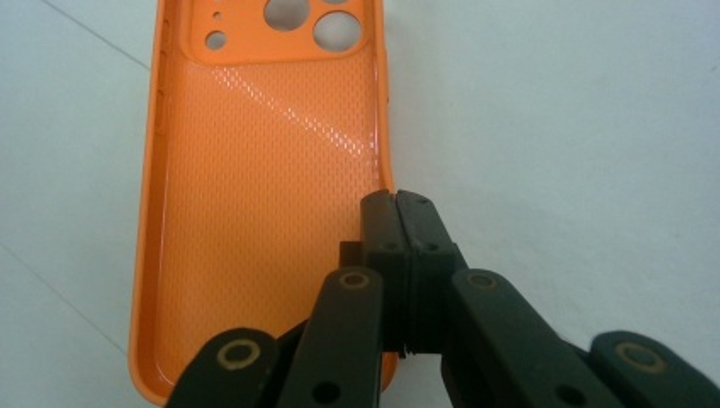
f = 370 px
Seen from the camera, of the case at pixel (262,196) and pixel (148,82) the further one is pixel (148,82).
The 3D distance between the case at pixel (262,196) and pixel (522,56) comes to 110 millimetres.
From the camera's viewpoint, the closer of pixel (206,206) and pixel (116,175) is pixel (206,206).
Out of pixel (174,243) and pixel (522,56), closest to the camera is pixel (174,243).
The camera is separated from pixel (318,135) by 122 millimetres.
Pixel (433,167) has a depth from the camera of 135 millimetres.
